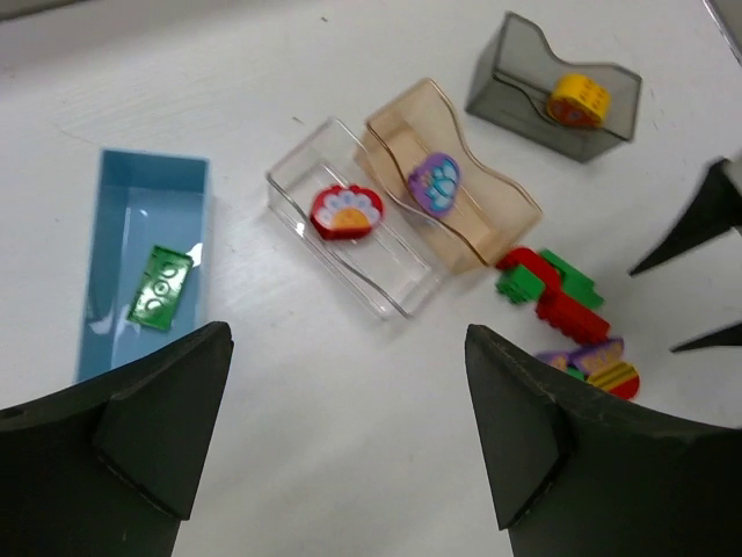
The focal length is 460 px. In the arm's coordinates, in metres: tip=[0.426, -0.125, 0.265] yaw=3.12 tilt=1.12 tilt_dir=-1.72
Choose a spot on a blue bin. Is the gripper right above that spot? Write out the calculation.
Blue bin: pixel (148, 165)
Going straight down, the gripper lands at: (280, 365)
Error right in the picture ≈ -0.110 m
Error up in the picture ≈ 0.143 m
Picture right, in the arm's axes = (cos(yaw), sin(yaw)) = (cos(3.12), sin(3.12)) = (-1.000, 0.022)
Picture up, in the arm's axes = (-sin(yaw), cos(yaw)) = (-0.022, -1.000)
Move = error right × picture right + error up × picture up = -0.110 × (-1.000, 0.022) + 0.143 × (-0.022, -1.000) = (0.107, -0.145) m
Goal = tip + move = (0.426, -0.125) + (0.107, -0.145) = (0.533, -0.270) m
Length of the move = √(0.107² + (-0.145)²) = 0.180 m
Lined up (within 0.02 m)? 0.180 ≥ 0.02, so no
